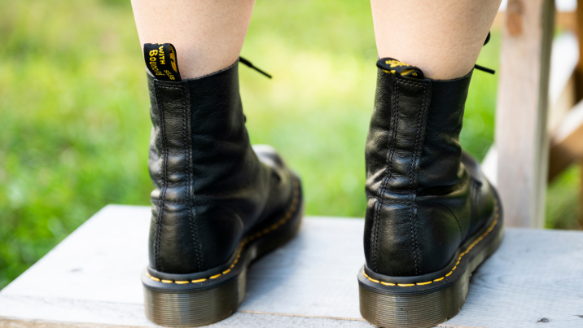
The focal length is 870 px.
distance from the ribbed rubber sole at <217, 282> to the black leather boot at <210, 201>: 65 millimetres
point-to-point distance pixel <348, 267>–pixel <155, 242>: 185 millimetres
depth reading for the black leather boot at <210, 201>: 688 millimetres
camera distance difference pixel <348, 267> vs pixel <390, 128>: 133 millimetres
pixel <129, 232> to pixel <390, 128> dist: 341 millimetres
viewer distance to the ribbed rubber sole at <217, 282>: 686 millimetres
sensor-to-pixel <155, 242> distance: 682 millimetres
